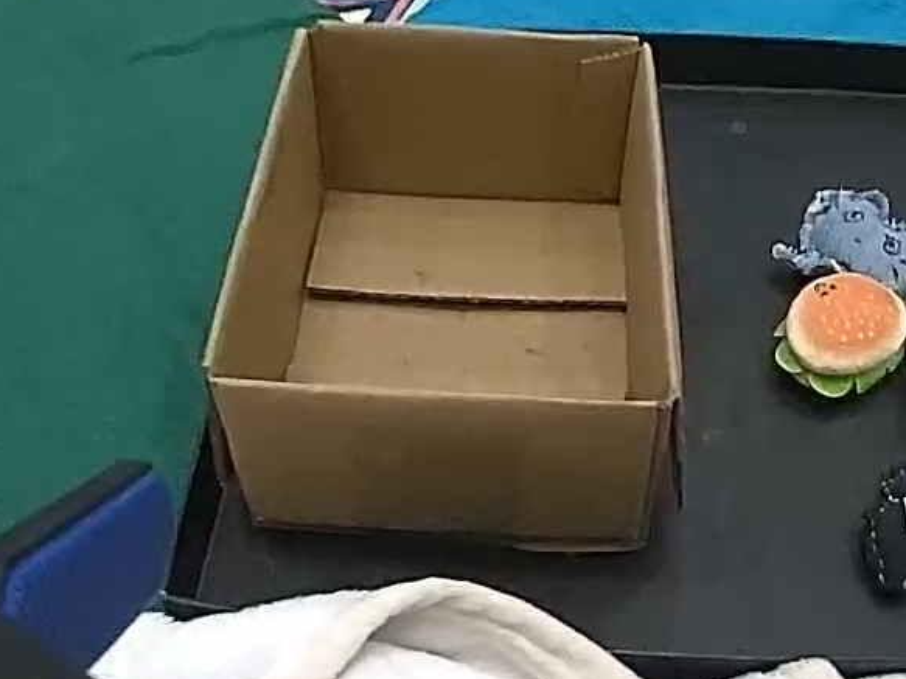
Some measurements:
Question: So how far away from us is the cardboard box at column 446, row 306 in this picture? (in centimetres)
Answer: 50 centimetres

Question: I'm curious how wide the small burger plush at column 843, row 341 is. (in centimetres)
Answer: 5 centimetres

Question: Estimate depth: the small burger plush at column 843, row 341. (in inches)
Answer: 18 inches

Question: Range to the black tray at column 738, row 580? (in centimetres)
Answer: 41 centimetres

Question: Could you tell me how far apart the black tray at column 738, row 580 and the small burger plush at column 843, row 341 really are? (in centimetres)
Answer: 11 centimetres

